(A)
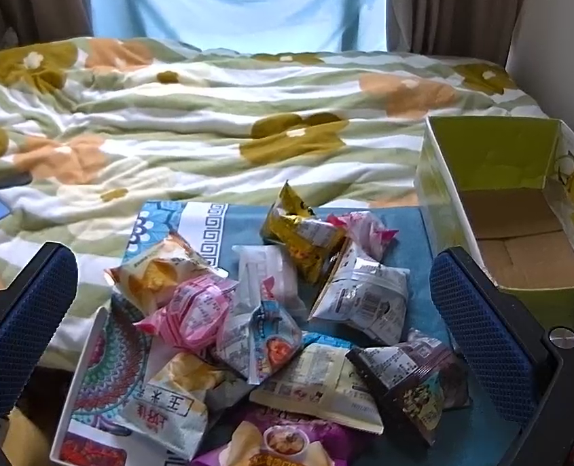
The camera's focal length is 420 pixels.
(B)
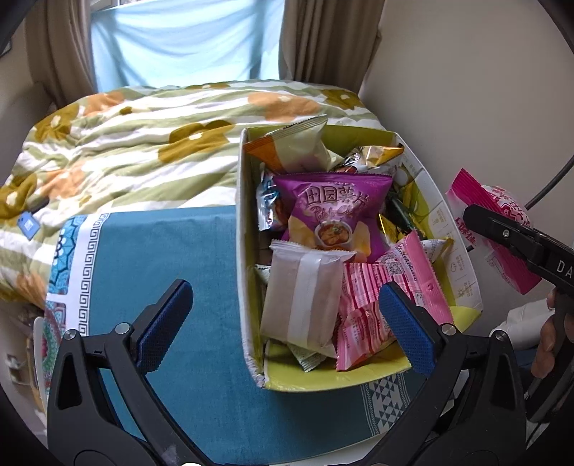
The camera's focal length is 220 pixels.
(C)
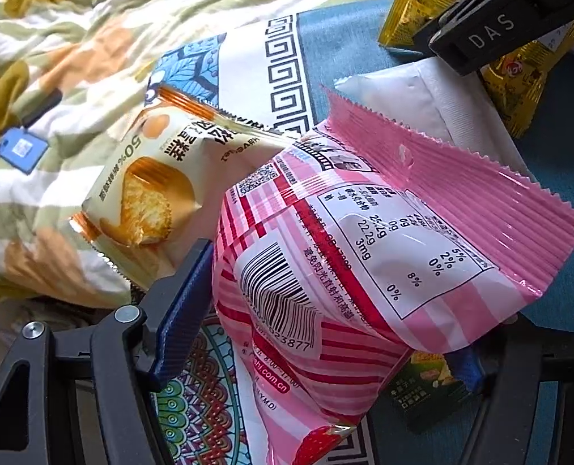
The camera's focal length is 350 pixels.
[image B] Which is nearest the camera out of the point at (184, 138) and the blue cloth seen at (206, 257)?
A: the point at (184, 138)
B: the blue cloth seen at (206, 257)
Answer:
B
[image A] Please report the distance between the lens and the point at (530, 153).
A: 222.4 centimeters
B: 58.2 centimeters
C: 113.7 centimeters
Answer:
B
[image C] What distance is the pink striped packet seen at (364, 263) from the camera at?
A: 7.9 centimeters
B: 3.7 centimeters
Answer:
A
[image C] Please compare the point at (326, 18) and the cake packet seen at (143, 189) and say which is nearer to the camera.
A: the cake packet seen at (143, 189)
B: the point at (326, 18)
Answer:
A
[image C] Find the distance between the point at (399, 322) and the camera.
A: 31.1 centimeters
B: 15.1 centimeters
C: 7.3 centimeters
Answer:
C
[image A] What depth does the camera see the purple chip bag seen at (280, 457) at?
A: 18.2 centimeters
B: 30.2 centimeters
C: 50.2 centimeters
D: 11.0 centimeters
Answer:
B
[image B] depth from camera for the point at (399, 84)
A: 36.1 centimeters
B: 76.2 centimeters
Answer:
B
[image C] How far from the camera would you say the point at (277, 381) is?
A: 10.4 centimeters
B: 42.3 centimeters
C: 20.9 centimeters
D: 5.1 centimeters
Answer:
A
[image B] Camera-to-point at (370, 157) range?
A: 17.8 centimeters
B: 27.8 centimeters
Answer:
B
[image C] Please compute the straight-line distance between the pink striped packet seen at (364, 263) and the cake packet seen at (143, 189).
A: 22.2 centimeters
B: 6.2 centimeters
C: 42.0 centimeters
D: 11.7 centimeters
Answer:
D
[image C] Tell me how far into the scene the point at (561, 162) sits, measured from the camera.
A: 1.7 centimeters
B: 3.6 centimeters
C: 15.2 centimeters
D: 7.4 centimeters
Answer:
C
